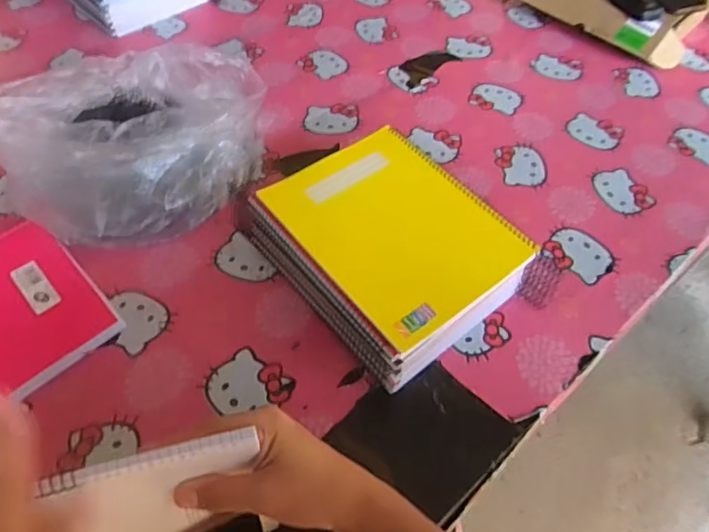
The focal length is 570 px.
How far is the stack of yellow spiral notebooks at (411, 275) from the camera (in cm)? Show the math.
Edges: (307, 166), (462, 339)
Actual size ≈ 26.4 cm
Apparent size = sqrt((462 - 307)^2 + (339 - 166)^2) = 232 px
Depth = focal length * actual size / apparent size = 570 * 26.4 / 232 = 64.9 cm
